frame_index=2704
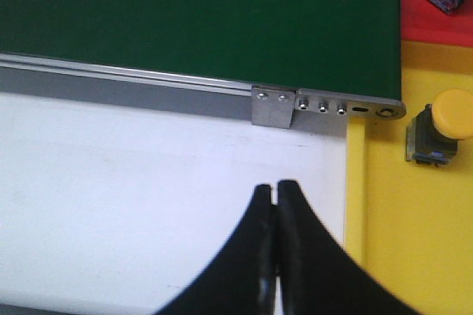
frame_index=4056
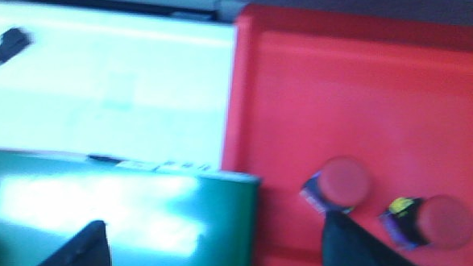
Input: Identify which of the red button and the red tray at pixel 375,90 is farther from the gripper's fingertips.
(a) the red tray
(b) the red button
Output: (a)
